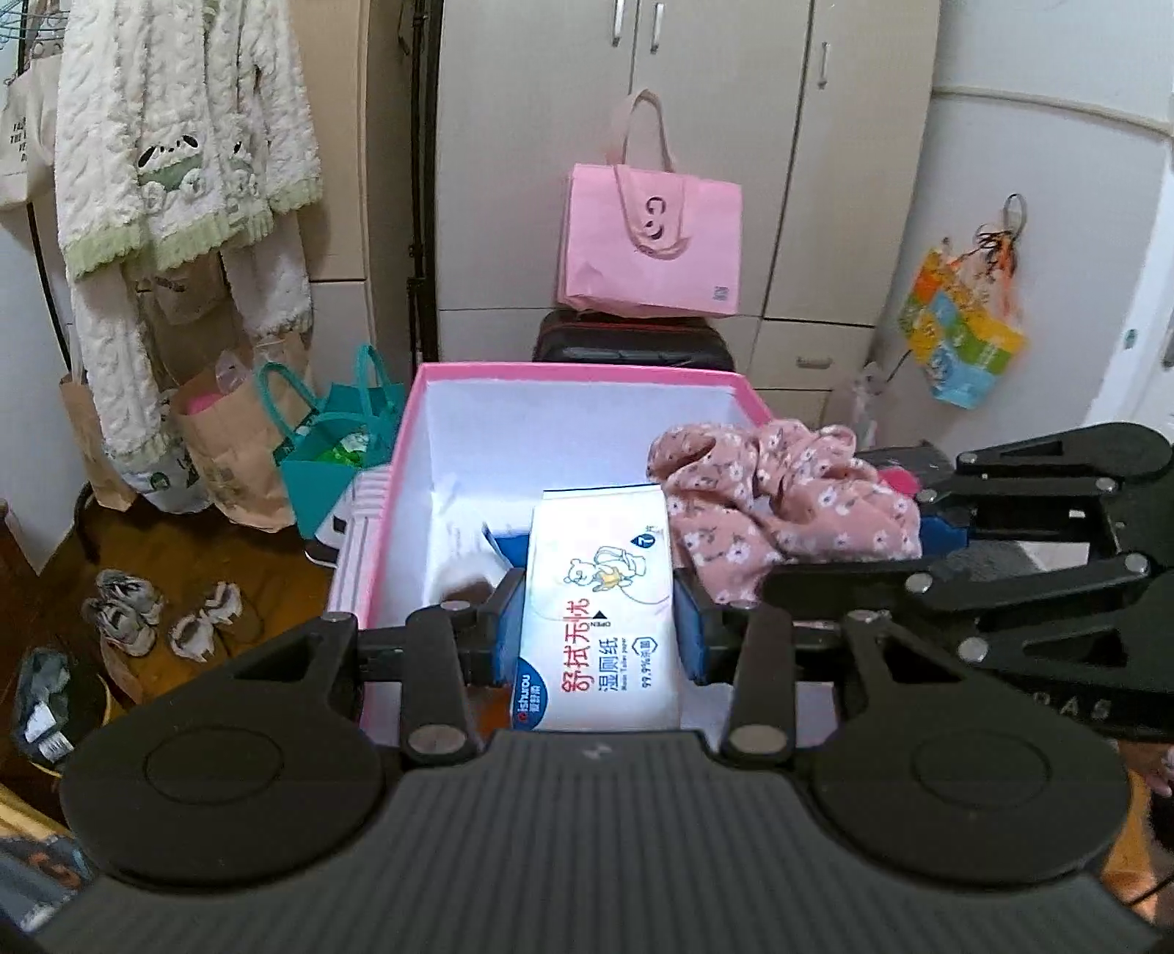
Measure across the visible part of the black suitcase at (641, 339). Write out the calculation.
Actual span ≈ 34.3 cm
Opposite edges: (539, 334), (725, 344)
Span in the image = √((725 - 539)² + (344 - 334)²) = 186 px
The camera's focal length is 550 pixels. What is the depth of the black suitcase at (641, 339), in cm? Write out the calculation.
Distance from the camera = focal length × actual span / span in the image = 550 × 34.3 / 186 = 101.4 cm
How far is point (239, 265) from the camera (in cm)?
87.8
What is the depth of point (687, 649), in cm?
11.8
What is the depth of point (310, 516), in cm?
92.9
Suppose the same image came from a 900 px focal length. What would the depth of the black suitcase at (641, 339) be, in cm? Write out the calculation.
Distance from the camera = focal length × actual span / span in the image = 900 × 34.3 / 186 = 166.0 cm
